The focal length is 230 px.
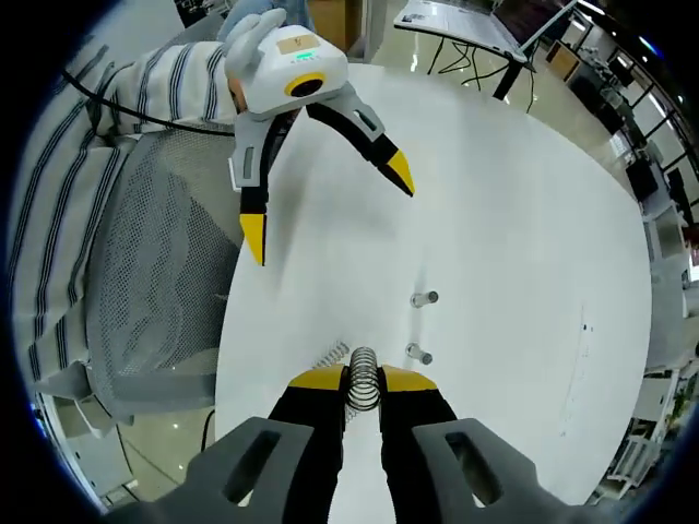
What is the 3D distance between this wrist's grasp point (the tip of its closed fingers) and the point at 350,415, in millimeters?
152

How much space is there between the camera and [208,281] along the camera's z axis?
0.890 ft

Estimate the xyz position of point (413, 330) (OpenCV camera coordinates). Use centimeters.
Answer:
(6.4, 7.4, 25.9)

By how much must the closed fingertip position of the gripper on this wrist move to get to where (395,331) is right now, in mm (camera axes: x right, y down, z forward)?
(39, 12, 133)

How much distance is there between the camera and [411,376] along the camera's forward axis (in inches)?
3.70

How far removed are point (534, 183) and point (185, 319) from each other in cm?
59.5

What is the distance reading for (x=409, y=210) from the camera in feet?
0.95

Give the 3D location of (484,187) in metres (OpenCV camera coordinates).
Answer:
(0.192, -0.122, 0.302)

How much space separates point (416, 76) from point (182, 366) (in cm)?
66.5

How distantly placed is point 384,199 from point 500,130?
12.18 inches

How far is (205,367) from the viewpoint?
0.26m

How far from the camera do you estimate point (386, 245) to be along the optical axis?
27.9 centimetres

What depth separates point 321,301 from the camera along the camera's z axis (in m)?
0.26

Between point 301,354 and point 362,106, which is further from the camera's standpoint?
point 301,354

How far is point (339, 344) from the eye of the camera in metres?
0.25

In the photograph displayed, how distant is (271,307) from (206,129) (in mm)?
251

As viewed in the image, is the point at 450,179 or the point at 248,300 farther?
the point at 450,179

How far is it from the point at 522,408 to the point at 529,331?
0.12m

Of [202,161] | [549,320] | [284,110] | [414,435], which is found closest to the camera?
[414,435]

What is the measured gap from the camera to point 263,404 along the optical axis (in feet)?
0.77

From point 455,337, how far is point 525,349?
0.12 meters

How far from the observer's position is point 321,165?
30.2 centimetres

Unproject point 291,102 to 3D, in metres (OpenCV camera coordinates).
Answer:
(-0.049, -0.119, 0.130)

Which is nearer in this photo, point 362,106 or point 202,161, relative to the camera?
point 362,106

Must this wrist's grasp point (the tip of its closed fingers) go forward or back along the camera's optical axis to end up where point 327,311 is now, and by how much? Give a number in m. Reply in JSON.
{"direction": "forward", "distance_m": 0.136}

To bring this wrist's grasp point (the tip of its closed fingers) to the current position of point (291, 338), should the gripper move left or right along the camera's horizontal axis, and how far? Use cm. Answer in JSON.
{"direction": "left", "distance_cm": 8.3}

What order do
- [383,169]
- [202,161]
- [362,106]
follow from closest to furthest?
[362,106], [383,169], [202,161]
